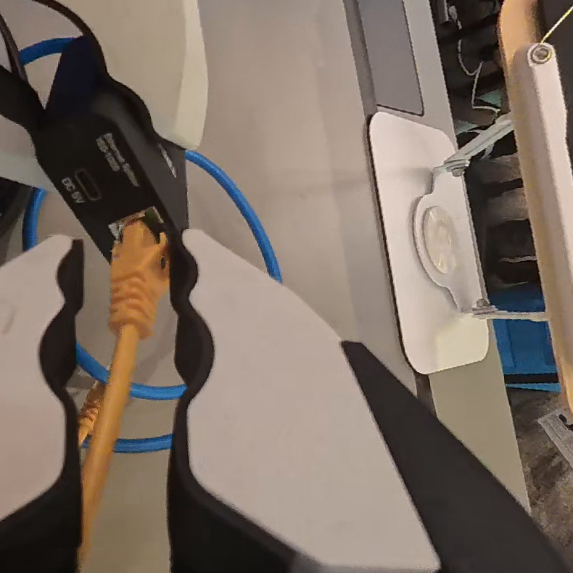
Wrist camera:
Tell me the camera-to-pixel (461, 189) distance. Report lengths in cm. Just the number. 64.6
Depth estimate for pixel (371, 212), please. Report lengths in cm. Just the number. 51.2
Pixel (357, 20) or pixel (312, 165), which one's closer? pixel (312, 165)
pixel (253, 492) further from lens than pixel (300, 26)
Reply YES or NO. NO
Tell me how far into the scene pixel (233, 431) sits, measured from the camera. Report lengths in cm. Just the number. 7.9
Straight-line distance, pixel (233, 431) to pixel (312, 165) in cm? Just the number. 39.3
